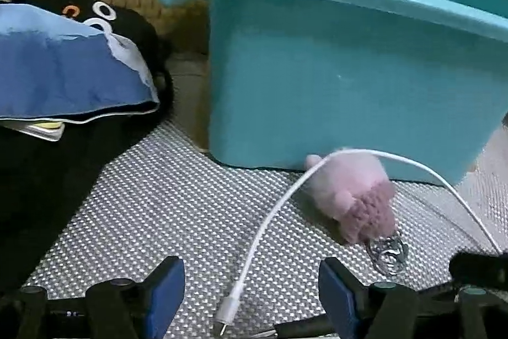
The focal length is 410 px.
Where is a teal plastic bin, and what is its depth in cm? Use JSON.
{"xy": [343, 38], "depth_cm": 22.3}
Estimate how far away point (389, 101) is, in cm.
25.5
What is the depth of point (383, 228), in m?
0.246
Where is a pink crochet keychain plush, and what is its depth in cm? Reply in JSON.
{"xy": [352, 190], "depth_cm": 23.9}
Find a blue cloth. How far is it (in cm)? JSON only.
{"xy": [36, 63], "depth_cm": 26.9}
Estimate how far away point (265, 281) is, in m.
0.231
